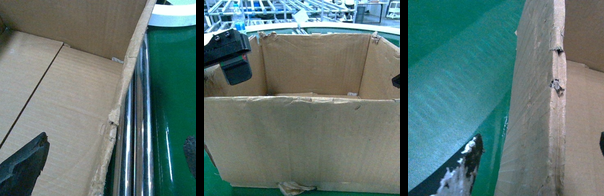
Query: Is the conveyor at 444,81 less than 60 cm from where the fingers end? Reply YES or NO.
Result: YES
